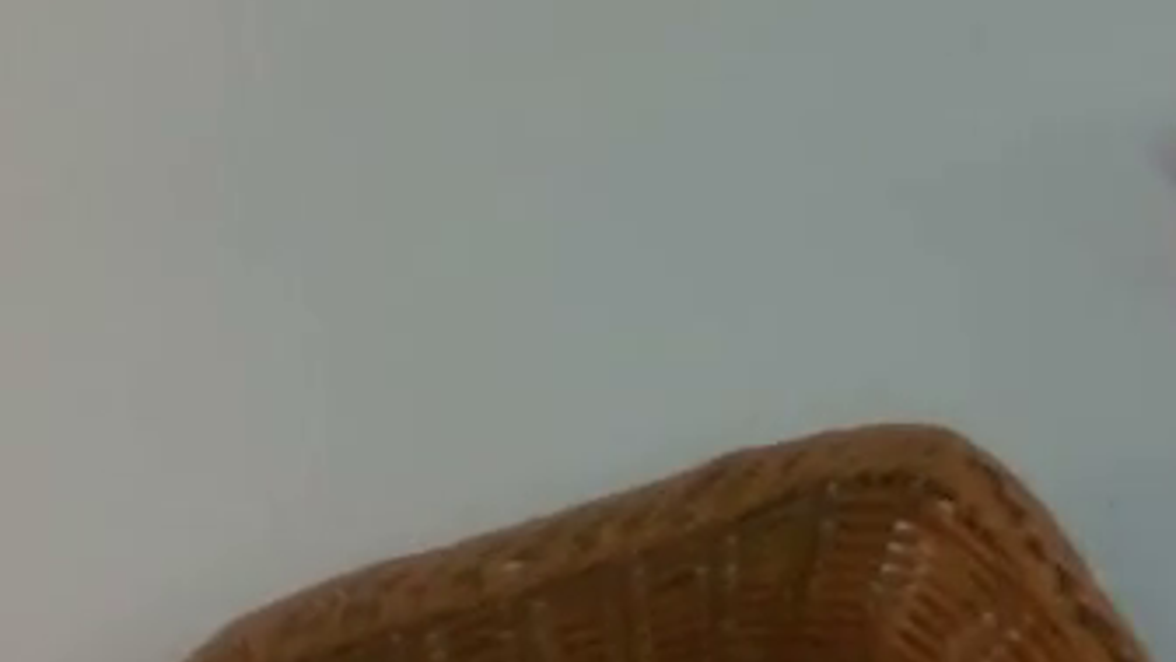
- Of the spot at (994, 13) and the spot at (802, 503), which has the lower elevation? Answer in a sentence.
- It's the spot at (994, 13).
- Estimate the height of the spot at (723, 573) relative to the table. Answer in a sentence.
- It's 44mm up.
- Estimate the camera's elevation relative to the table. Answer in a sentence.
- The camera is at 433mm.
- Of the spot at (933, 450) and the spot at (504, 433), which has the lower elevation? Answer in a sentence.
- It's the spot at (504, 433).
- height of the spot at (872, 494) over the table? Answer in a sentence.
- Its height is 55mm.
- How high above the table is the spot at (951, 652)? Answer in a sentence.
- It's 29mm up.
